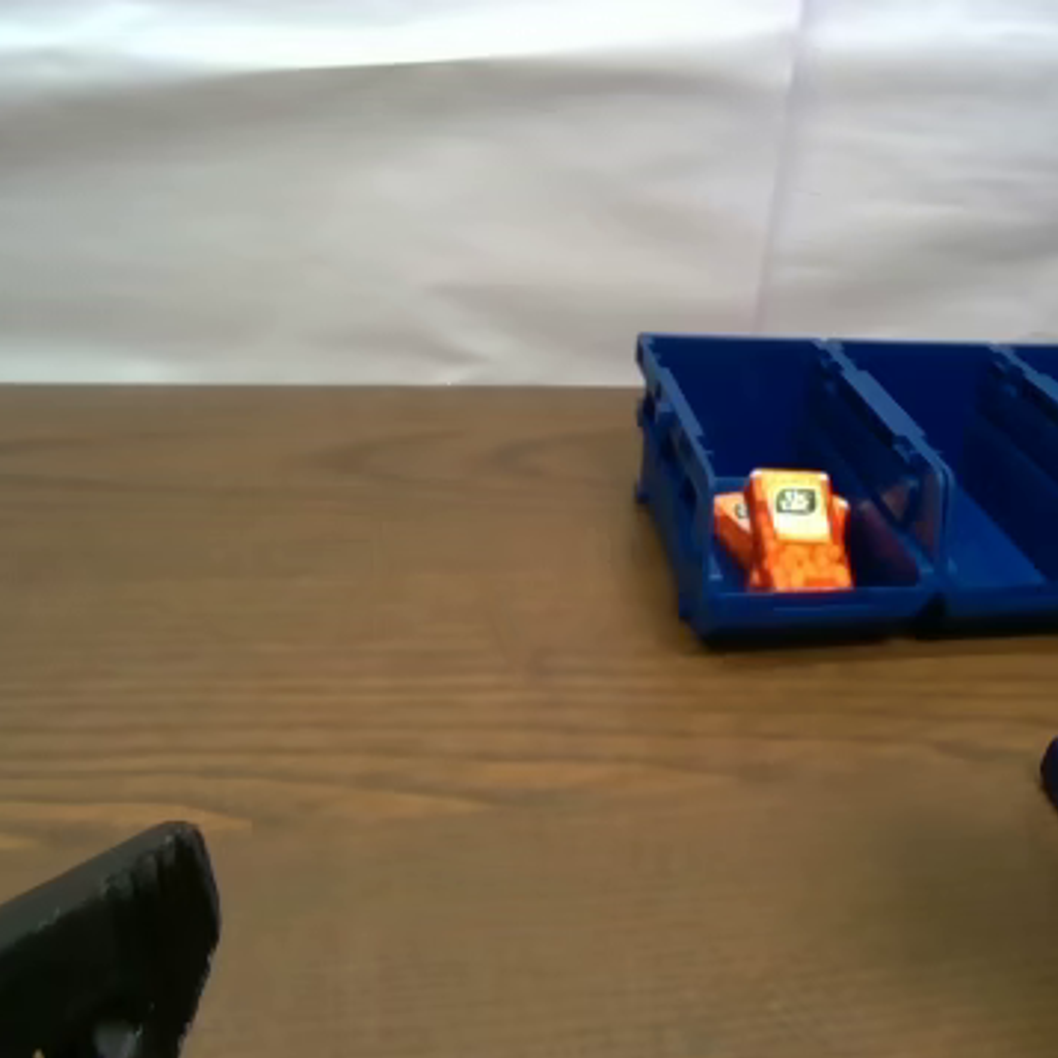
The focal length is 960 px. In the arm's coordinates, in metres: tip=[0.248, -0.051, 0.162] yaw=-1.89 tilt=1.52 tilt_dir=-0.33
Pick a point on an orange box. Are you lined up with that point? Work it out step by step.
Orange box: at (786, 493)
Spot straight below the gripper: below the image
Gap right in the image ≈ 0.048 m
Gap up in the image ≈ 0.308 m
Image right, in the arm's axes = (cos(yaw), sin(yaw)) = (cos(-1.89), sin(-1.89)) = (-0.314, -0.949)
Image up, in the arm's axes = (-sin(yaw), cos(yaw)) = (0.949, -0.314)
Move = gap right × image right + gap up × image up = 0.048 × (-0.314, -0.949) + 0.308 × (0.949, -0.314) = (0.277, -0.142) m
Goal = tip + move = (0.248, -0.051) + (0.277, -0.142) = (0.525, -0.193) m
Length of the move = √(0.277² + (-0.142)²) = 0.311 m
Lined up (within 0.02 m)? 0.311 ≥ 0.02, so no
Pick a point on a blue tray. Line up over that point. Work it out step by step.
Blue tray: at (1012, 460)
Spot straight below the gripper: below the image
Gap right in the image ≈ 0.170 m
Gap up in the image ≈ 0.392 m
Image right, in the arm's axes = (cos(yaw), sin(yaw)) = (cos(-1.89), sin(-1.89)) = (-0.314, -0.949)
Image up, in the arm's axes = (-sin(yaw), cos(yaw)) = (0.949, -0.314)
Move = gap right × image right + gap up × image up = 0.170 × (-0.314, -0.949) + 0.392 × (0.949, -0.314) = (0.319, -0.284) m
Goal = tip + move = (0.248, -0.051) + (0.319, -0.284) = (0.567, -0.335) m
Length of the move = √(0.319² + (-0.284)²) = 0.427 m
Lined up already (within 0.02 m)? 0.427 ≥ 0.02, so no
